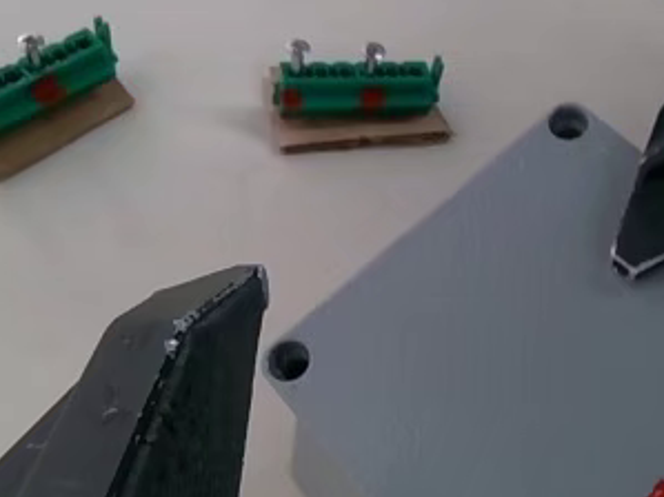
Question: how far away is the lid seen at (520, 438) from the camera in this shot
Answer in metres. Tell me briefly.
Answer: Roughly 0.136 m from the viewpoint.

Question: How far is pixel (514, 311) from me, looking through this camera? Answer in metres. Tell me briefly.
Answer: Estimated at 0.145 m.

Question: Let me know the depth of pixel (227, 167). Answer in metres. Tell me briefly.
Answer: Approximately 0.245 m.

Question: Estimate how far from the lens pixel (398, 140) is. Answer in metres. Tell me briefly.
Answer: 0.252 m.

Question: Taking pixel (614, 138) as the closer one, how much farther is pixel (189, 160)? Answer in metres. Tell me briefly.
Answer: Around 0.091 m deeper.

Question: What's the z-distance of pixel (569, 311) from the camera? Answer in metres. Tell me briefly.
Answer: Pixel (569, 311) sits about 0.143 m away.

